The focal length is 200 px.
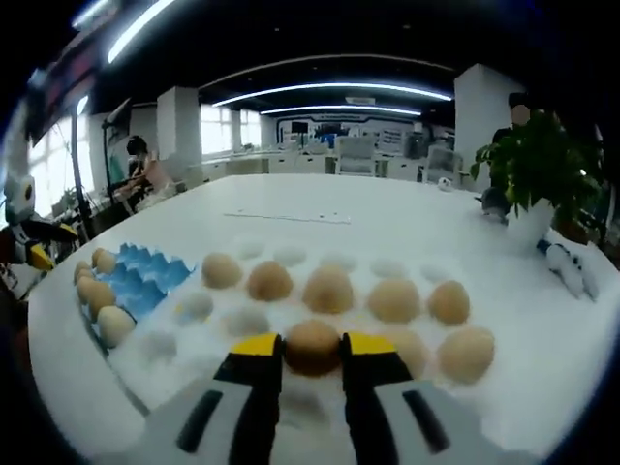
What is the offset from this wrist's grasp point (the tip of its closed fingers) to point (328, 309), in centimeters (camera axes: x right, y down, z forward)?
(0.1, -0.2, 1.8)

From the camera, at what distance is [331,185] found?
28.51 inches

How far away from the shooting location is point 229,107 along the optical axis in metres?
5.003

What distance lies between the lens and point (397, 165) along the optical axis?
2222mm

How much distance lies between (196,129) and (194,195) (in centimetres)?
406.6

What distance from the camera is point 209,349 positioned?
0.115 meters

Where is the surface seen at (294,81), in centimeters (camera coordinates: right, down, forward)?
(-44.6, -378.5, 381.6)

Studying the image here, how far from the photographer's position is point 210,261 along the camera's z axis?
0.180 m

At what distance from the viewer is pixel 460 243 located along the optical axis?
305mm

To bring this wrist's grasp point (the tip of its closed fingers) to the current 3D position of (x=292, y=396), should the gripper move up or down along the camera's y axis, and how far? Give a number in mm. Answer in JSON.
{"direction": "down", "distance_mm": 34}

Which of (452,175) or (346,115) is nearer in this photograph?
(452,175)

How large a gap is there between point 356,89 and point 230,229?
20.153 ft

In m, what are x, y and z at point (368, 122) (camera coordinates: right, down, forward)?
(1.838, -3.820, 5.714)

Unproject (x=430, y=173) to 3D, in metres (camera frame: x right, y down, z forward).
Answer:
(1.457, -0.804, 2.119)

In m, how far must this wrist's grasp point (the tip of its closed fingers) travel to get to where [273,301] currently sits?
0.053

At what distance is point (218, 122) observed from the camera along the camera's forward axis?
4753 millimetres

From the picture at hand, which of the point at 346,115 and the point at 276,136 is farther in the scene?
the point at 276,136

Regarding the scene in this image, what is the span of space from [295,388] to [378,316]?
7.9 centimetres

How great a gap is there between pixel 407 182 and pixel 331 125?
4.915 m

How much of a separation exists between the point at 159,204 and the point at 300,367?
32.36 inches

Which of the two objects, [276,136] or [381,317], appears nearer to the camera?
[381,317]

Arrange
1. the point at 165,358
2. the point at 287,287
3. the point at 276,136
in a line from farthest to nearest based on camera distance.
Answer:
the point at 276,136, the point at 287,287, the point at 165,358

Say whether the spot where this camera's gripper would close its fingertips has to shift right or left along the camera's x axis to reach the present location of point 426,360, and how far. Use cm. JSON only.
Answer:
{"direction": "right", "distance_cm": 6.0}

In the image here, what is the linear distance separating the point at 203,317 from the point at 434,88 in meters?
5.672

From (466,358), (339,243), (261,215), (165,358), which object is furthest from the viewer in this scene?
(261,215)

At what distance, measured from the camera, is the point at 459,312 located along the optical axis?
11.9 centimetres

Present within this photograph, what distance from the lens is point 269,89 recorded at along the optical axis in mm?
4013
